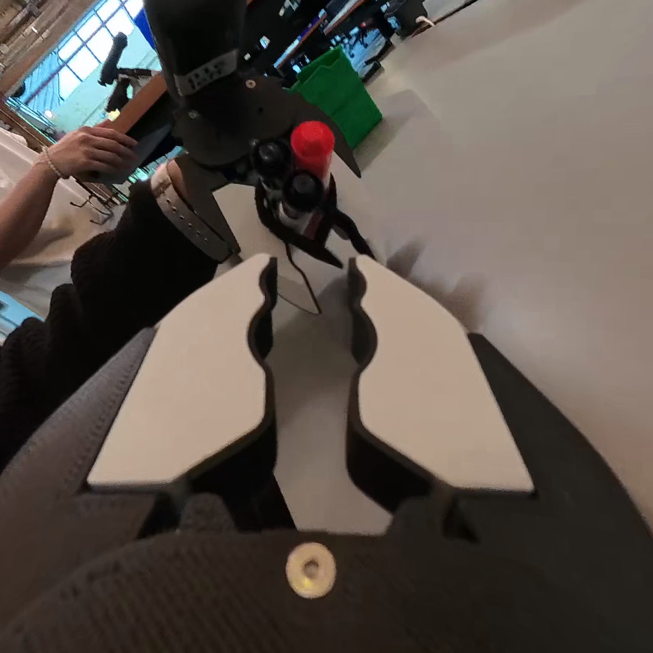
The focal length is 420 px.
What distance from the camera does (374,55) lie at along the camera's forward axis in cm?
78.4

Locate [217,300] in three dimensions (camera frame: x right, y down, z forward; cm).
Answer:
(-2.8, -0.8, 10.4)

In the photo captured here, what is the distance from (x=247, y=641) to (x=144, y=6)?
0.218 m

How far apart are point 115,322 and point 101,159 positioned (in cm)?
50.8

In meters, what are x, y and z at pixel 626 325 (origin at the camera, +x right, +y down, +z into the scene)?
(0.112, -0.002, 0.159)

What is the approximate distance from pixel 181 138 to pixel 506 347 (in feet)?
0.693

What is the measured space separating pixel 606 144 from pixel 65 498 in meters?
0.276

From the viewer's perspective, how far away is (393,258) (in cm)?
30.1

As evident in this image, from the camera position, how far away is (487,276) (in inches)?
8.84

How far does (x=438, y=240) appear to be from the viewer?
0.275m

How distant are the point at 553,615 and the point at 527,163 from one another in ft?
0.875

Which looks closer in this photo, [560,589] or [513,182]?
[560,589]

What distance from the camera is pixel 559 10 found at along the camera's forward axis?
0.355 meters

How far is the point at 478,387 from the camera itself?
84 mm

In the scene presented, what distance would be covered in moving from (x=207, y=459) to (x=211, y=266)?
0.305m

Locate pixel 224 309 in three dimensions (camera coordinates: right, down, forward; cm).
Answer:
(-2.5, -0.5, 10.1)

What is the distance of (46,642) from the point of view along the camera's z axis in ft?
0.155

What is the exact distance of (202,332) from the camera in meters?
0.094

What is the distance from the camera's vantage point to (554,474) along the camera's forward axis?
0.231 feet

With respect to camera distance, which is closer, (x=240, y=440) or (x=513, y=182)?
(x=240, y=440)
